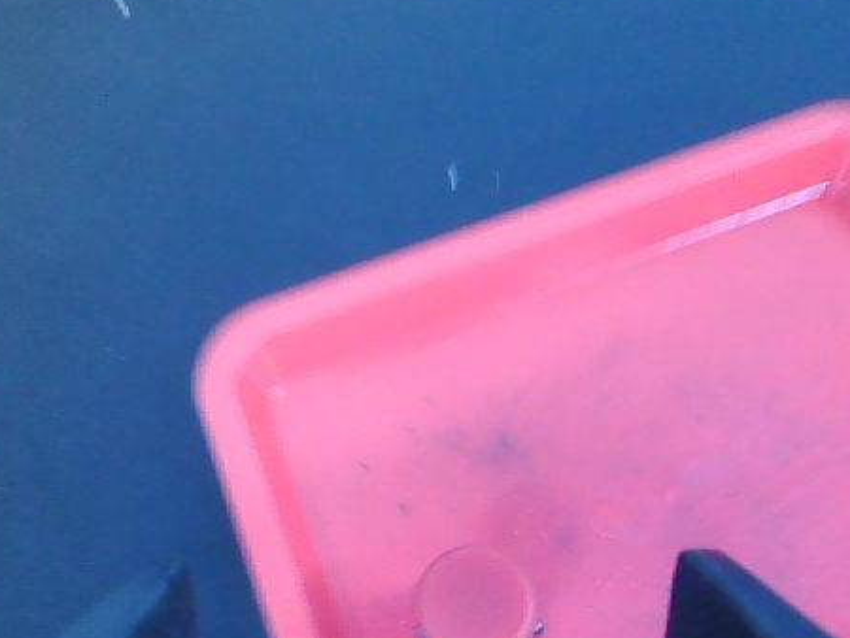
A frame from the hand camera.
[INFO] the red tray left or right of hand: Right
[INFO] fingers to the red tray forward along the approach axis: 28.7 centimetres
